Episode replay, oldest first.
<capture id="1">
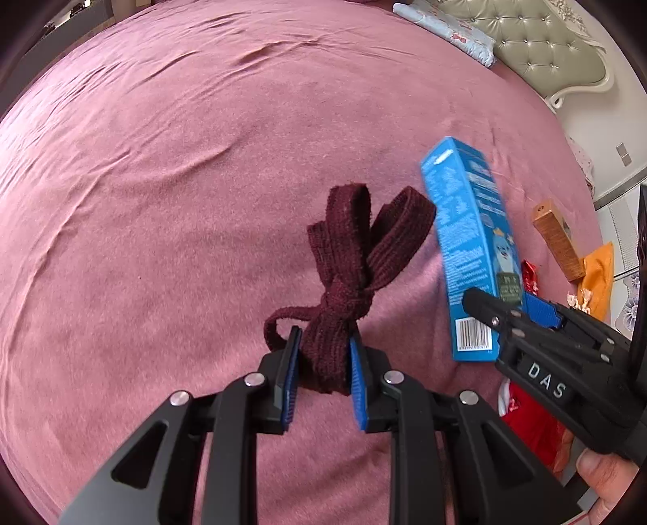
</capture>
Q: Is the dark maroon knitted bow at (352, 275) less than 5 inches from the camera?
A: yes
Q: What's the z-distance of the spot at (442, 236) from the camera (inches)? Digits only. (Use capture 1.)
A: 7
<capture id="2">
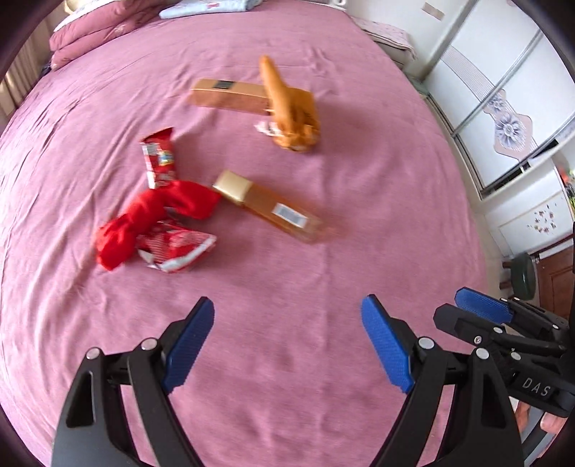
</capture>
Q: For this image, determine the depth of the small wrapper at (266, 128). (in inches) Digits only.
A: 11
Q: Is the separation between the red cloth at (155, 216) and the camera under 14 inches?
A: yes
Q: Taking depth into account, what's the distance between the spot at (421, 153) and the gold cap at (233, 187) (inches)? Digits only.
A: 14
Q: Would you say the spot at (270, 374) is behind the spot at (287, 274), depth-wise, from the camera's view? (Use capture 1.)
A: no
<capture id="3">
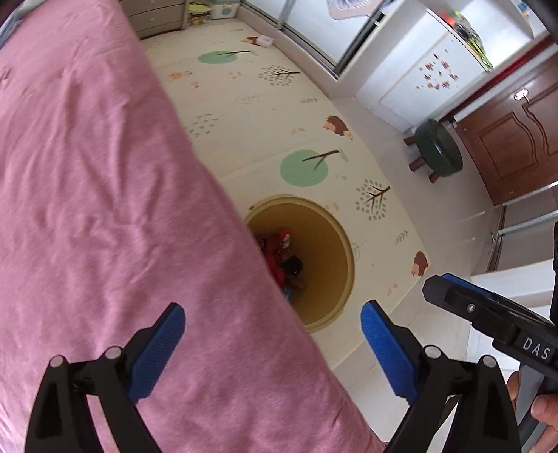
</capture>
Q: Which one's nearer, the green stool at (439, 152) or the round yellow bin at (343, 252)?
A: round yellow bin
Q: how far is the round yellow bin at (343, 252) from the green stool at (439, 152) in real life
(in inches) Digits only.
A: 36
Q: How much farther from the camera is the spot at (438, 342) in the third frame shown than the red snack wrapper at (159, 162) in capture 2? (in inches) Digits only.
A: 27
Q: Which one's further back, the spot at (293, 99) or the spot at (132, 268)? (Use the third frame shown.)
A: spot at (293, 99)
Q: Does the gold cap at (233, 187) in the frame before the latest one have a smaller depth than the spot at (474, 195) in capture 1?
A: no
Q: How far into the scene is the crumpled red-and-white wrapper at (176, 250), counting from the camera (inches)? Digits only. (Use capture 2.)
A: 8
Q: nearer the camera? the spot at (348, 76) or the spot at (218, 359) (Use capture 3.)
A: spot at (218, 359)
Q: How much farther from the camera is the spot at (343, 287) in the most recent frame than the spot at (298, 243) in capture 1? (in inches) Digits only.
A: 14
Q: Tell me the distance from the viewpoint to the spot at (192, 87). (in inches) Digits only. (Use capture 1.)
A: 7
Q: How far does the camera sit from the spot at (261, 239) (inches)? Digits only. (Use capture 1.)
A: 6
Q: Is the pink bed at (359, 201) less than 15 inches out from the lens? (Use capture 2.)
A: yes
